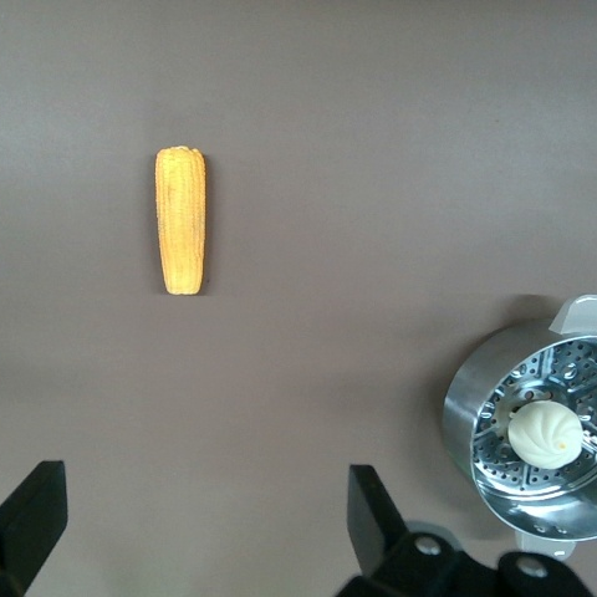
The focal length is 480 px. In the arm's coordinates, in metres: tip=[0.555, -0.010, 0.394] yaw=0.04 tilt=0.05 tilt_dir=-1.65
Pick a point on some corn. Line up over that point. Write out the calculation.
Corn: pixel (180, 177)
Spot straight below the gripper: (232, 294)
Error right in the image ≈ -0.049 m
Error up in the image ≈ 0.129 m
Image right, in the arm's axes = (cos(yaw), sin(yaw)) = (cos(0.04), sin(0.04)) = (0.999, 0.040)
Image up, in the arm's axes = (-sin(yaw), cos(yaw)) = (-0.040, 0.999)
Move = error right × image right + error up × image up = -0.049 × (0.999, 0.040) + 0.129 × (-0.040, 0.999) = (-0.054, 0.127) m
New position = tip + move = (0.555, -0.010) + (-0.054, 0.127) = (0.501, 0.117) m
Distance to move = √((-0.054)² + 0.127²) = 0.138 m
Lined up before the move (within 0.02 m)? 0.138 ≥ 0.02, so no
